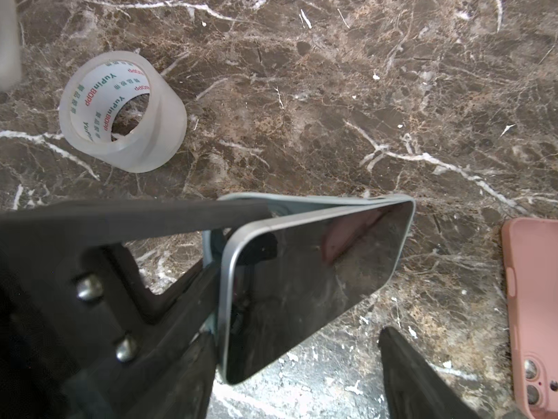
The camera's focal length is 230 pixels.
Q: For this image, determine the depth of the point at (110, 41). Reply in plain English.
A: It's roughly 296 millimeters from the lens.
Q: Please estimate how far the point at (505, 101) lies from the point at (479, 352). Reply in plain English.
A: It comes to 222 millimeters.
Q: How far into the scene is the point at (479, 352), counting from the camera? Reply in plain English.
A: Approximately 184 millimeters.
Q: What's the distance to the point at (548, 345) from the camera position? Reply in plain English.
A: The depth is 174 millimeters.
